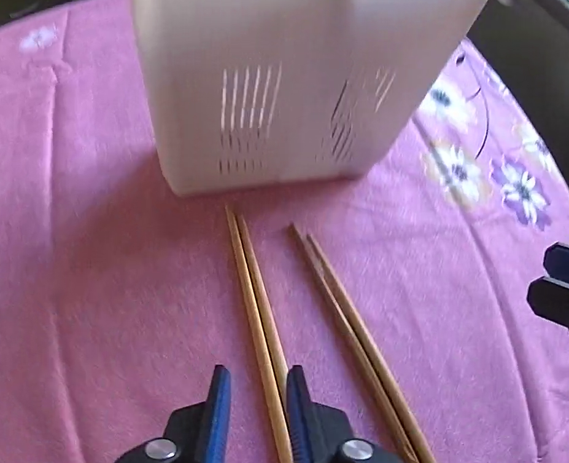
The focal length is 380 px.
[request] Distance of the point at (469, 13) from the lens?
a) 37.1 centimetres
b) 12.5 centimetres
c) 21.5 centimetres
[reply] b
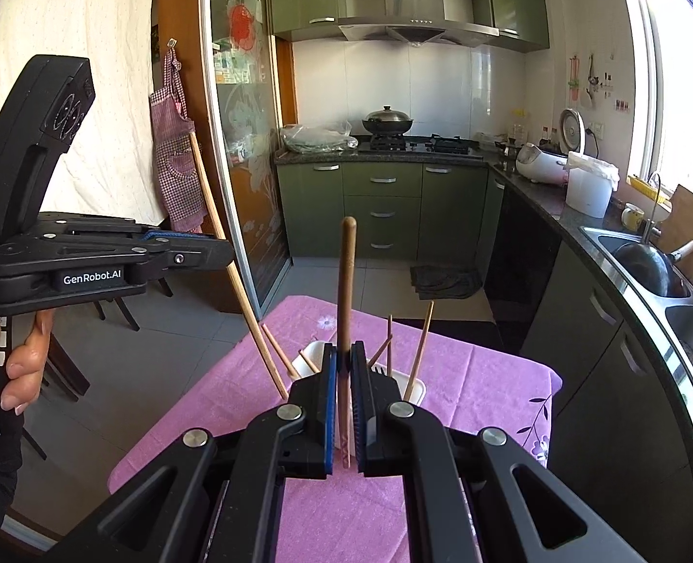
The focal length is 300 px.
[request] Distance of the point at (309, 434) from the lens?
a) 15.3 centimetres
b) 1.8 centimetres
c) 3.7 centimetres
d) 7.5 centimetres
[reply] d
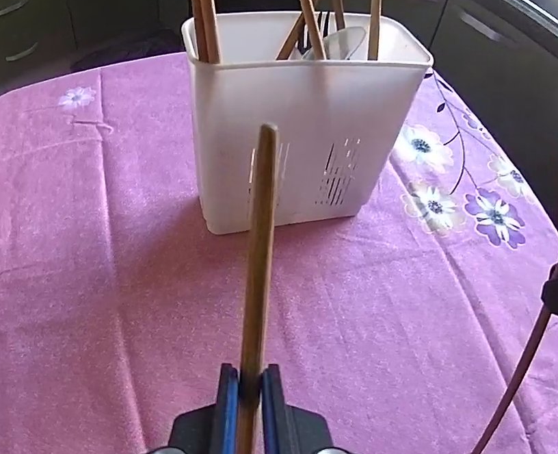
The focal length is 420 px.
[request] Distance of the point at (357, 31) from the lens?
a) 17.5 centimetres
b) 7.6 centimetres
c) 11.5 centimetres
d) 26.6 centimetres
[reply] d
